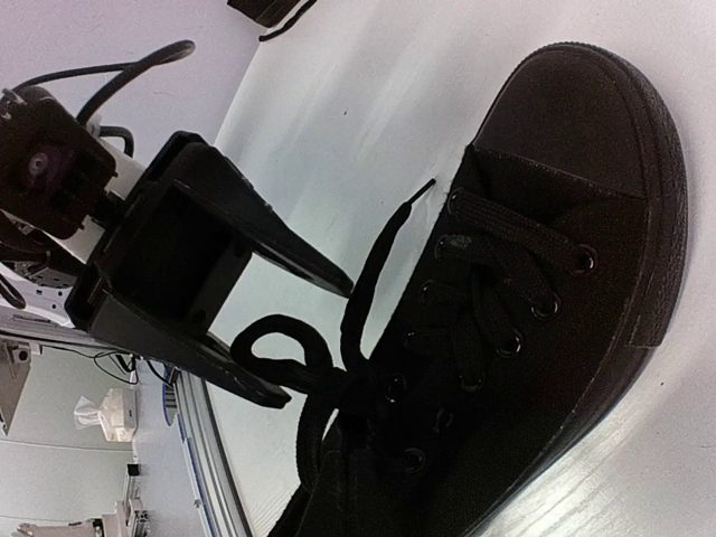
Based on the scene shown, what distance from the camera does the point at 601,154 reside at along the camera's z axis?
0.287ft

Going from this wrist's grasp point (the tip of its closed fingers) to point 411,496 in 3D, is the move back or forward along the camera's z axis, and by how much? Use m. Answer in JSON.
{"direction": "forward", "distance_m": 0.019}

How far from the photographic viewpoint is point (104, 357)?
71.4cm

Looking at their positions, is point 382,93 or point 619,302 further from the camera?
point 382,93

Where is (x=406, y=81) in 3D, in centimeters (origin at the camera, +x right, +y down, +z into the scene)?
(3.6, -12.0, 22.5)

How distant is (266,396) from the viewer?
124 mm

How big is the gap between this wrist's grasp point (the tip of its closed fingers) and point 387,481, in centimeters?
2.7

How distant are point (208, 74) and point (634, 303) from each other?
1.981 ft

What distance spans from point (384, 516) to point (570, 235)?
8.4 cm

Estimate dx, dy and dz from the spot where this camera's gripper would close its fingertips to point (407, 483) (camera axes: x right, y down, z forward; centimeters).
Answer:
(1.7, 1.9, 1.8)

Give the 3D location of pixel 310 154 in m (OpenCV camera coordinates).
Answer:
(-0.032, -0.093, 0.304)

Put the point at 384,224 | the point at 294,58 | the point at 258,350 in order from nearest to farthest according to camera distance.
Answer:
the point at 384,224
the point at 258,350
the point at 294,58

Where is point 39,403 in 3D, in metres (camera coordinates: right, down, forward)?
(-1.338, 0.578, 1.221)

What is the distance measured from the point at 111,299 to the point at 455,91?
19.4 cm

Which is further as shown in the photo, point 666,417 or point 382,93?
point 382,93

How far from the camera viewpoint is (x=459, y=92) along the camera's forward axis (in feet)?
0.620

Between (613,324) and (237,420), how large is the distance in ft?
1.086

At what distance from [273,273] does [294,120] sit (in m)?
0.146

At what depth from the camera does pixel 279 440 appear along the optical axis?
0.892 feet

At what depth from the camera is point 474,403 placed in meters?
0.112

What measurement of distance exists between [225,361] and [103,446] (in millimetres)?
1896

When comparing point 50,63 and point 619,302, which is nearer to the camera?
point 619,302

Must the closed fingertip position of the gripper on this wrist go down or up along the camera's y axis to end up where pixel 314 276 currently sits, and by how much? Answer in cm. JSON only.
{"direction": "up", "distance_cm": 4.9}

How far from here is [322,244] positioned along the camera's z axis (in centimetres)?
26.7

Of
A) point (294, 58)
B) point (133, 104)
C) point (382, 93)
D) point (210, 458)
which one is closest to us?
point (382, 93)

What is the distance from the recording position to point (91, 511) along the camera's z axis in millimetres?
1374

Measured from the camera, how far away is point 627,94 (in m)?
0.082
